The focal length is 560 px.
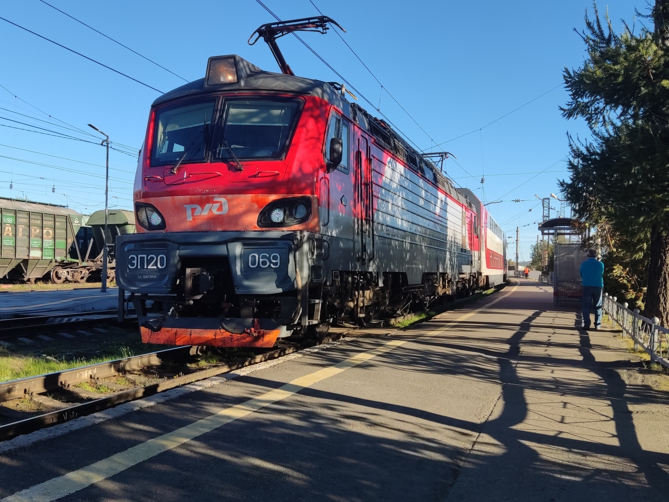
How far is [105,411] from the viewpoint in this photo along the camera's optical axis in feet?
15.3

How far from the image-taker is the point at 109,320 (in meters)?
10.4

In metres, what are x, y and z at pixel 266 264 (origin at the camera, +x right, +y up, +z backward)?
(-0.73, -0.15, -6.02)

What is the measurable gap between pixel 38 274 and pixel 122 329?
50.5 ft

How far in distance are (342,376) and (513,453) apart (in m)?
2.56

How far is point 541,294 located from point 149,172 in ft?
80.1

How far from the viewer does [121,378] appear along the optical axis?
6.15 meters

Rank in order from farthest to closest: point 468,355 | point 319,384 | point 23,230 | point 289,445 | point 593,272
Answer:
1. point 23,230
2. point 593,272
3. point 468,355
4. point 319,384
5. point 289,445

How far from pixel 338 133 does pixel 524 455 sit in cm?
464

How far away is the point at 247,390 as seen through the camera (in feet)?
18.1

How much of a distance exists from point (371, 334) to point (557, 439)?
5.89 meters

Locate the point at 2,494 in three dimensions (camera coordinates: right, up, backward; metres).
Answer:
(-1.83, -1.34, -3.13)

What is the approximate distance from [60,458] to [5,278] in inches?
889

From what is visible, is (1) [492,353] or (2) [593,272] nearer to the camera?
(1) [492,353]

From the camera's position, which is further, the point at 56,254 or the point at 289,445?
the point at 56,254

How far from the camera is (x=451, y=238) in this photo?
16.0 metres

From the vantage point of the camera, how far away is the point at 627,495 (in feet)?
11.0

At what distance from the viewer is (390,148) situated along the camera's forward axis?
10.2m

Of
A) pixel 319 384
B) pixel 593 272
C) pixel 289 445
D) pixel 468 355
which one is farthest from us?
pixel 593 272

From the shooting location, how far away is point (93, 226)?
2526cm

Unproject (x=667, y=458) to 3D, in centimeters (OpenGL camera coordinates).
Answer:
(242, -150, -400)

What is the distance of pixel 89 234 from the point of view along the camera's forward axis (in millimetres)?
25916
